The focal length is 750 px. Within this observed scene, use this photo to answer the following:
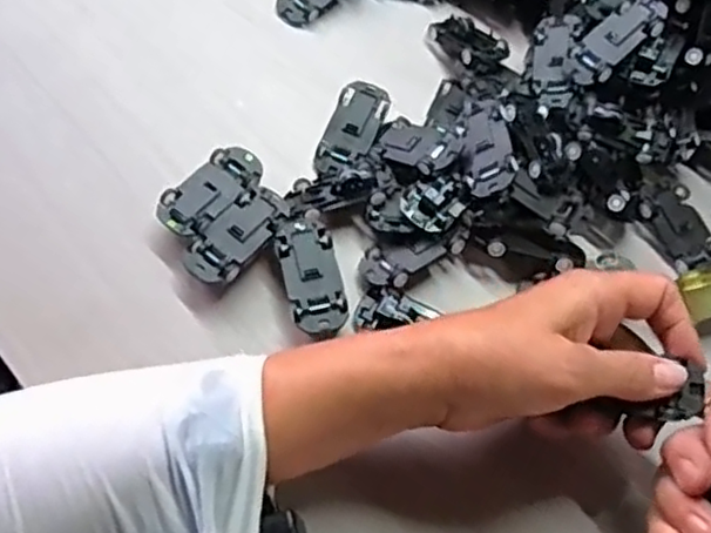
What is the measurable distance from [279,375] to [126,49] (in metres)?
0.27

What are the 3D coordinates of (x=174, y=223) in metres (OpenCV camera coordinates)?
(-0.097, -0.023, 0.402)

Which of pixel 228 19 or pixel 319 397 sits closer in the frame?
pixel 319 397

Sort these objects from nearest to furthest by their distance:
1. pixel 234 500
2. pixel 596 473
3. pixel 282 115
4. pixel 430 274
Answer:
pixel 234 500, pixel 596 473, pixel 430 274, pixel 282 115

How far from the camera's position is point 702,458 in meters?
0.31

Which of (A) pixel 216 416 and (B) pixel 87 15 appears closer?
(A) pixel 216 416

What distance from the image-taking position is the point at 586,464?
0.38 metres

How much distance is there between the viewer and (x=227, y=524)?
30.5cm

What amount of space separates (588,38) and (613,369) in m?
0.23

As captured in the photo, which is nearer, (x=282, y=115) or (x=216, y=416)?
(x=216, y=416)

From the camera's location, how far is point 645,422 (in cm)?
33.9

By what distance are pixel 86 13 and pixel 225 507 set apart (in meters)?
0.34

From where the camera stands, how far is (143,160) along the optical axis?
1.466 ft

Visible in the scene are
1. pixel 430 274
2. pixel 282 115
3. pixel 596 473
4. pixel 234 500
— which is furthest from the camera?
pixel 282 115

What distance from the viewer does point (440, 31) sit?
492 mm

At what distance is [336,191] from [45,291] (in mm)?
166

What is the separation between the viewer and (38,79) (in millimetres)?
458

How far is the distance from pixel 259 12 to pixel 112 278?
0.21 meters

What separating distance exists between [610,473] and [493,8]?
314 millimetres

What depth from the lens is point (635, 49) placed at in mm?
437

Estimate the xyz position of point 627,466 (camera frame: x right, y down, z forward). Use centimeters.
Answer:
(13.8, 10.2, 38.2)

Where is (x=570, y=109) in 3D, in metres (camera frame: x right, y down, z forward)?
(0.127, -0.092, 0.442)

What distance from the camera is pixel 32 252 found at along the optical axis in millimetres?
409
